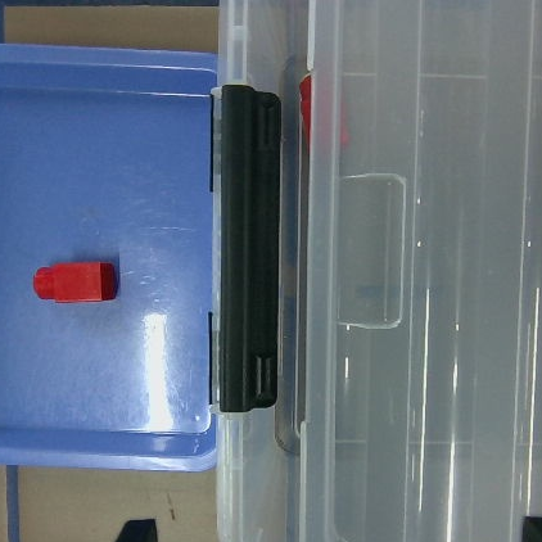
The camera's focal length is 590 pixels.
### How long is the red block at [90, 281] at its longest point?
6.2cm

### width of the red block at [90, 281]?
2.9cm

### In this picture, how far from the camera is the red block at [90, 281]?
46.6cm

